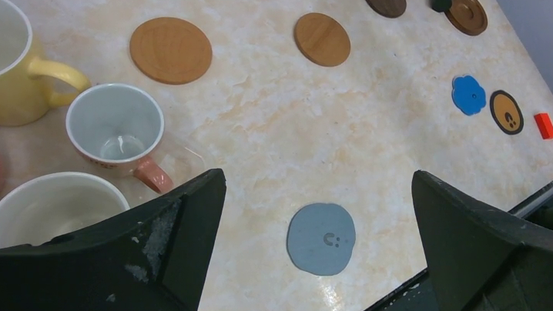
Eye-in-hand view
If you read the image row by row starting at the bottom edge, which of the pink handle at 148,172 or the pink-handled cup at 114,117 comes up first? the pink handle
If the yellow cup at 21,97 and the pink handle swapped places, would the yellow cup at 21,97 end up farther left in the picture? no
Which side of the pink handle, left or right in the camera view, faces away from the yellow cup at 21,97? right
